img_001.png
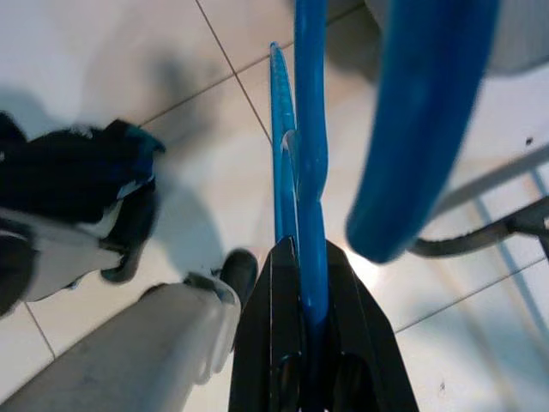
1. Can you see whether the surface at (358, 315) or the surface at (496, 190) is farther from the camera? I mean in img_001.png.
the surface at (496, 190)
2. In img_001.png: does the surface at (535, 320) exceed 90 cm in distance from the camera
nope
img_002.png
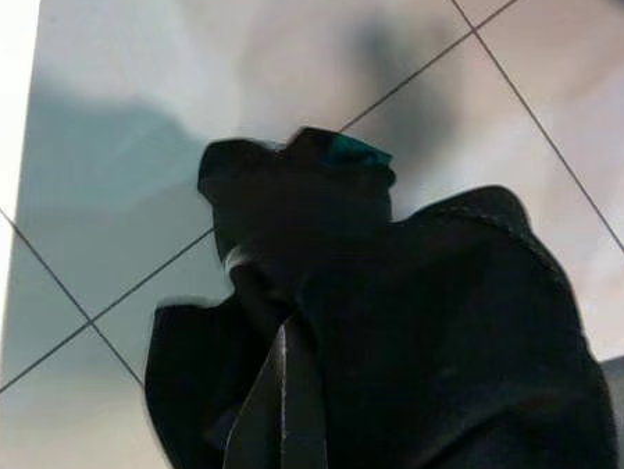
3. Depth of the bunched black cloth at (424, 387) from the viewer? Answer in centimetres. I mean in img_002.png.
9.2 cm
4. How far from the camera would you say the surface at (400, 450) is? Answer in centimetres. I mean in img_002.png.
8.6 cm
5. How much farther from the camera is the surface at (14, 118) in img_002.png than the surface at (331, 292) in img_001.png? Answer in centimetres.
53.0 cm
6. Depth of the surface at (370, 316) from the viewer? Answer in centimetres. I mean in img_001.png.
7.0 cm
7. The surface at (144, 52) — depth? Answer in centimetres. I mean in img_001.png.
63.7 cm
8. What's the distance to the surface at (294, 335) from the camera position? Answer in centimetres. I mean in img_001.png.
6.5 cm
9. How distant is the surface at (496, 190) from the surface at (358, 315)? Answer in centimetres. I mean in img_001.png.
67.3 cm
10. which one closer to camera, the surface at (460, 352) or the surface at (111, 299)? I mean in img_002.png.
the surface at (460, 352)
